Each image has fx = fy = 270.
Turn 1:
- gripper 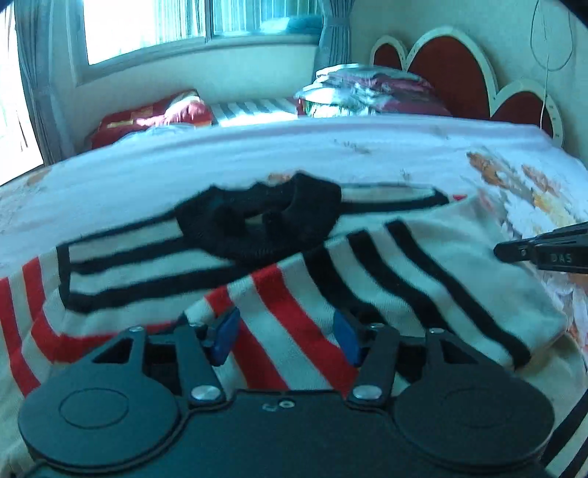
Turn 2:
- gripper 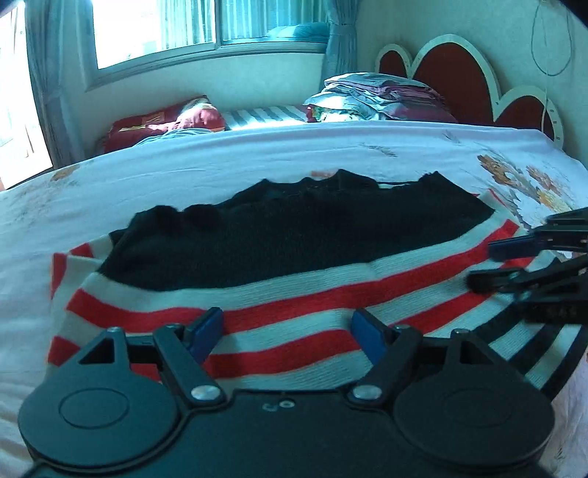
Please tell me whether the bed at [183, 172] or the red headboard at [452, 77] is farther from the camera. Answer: red headboard
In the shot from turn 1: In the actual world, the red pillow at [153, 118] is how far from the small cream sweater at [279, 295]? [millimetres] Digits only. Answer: 1371
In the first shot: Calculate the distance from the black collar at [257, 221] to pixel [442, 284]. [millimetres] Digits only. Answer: 160
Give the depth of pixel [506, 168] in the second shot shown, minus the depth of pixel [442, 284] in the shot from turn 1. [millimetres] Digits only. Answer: 213
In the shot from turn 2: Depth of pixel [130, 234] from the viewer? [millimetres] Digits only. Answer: 211
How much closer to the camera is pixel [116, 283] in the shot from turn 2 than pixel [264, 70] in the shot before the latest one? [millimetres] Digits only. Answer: 1334
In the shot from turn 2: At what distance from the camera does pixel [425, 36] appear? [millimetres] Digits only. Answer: 1194
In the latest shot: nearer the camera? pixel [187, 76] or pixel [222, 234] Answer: pixel [222, 234]
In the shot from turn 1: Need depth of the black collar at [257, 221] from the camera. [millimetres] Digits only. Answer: 236
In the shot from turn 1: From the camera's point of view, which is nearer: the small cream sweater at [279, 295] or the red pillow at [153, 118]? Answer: small cream sweater
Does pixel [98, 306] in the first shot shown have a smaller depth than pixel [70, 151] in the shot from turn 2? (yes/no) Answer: yes
